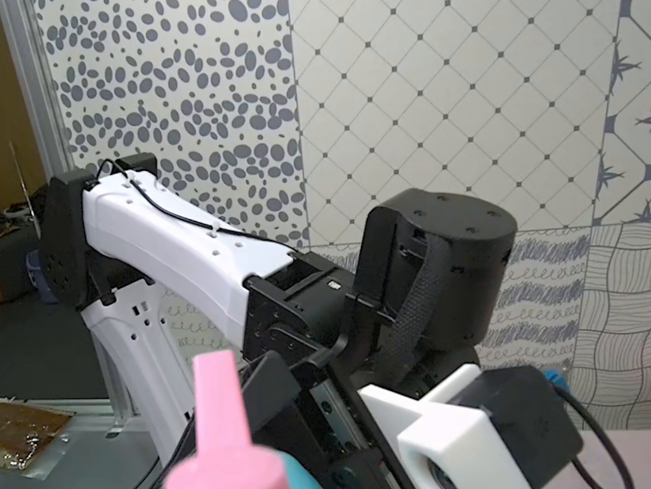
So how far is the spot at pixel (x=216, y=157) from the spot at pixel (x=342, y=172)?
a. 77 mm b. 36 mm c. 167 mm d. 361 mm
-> c. 167 mm
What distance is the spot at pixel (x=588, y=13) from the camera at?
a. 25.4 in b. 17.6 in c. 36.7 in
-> a. 25.4 in
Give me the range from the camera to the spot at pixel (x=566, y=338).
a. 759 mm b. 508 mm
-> a. 759 mm
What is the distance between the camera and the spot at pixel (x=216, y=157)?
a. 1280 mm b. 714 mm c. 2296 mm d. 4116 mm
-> b. 714 mm
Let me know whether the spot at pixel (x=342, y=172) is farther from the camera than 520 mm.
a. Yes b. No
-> a. Yes
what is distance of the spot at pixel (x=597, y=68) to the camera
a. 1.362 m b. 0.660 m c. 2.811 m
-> b. 0.660 m
